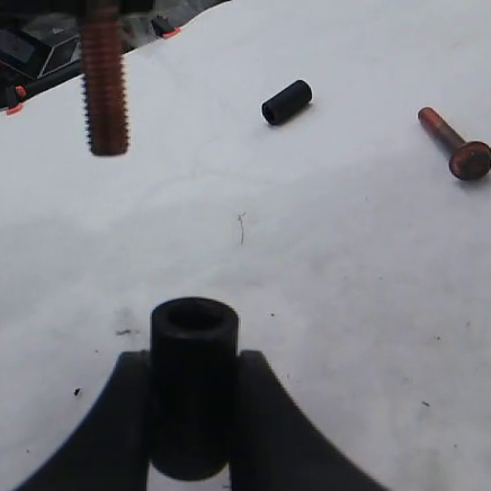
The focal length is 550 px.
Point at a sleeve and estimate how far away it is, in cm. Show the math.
Pixel: (194, 360)
Opposite edges: (194, 297), (194, 480)
Span in pixels = 480 - 297 = 183 px
True span ≈ 3.6 cm
Distance from the camera = focal length · true span / span in pixels = 550 · 3.6 / 183 = 10.8 cm
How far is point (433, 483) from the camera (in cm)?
17.8
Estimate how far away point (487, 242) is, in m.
0.25
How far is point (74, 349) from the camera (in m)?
0.28
